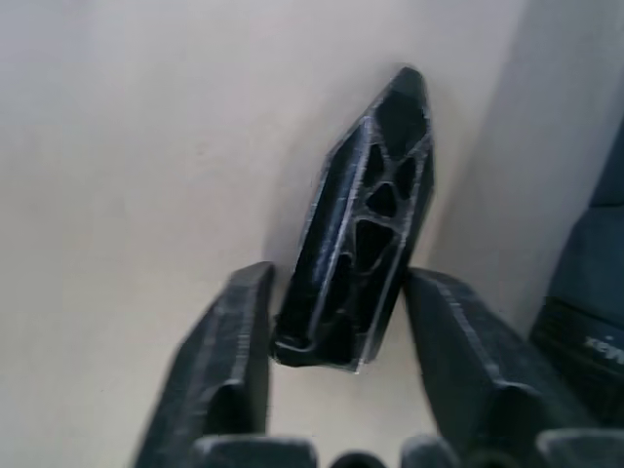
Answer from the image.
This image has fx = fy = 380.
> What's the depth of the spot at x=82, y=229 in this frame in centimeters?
10.0 cm
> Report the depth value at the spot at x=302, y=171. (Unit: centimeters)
9.7 cm
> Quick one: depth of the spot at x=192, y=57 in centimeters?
9.3 cm
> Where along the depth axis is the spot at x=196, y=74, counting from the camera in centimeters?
9.4 cm
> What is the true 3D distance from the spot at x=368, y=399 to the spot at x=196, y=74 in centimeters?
9.3 cm
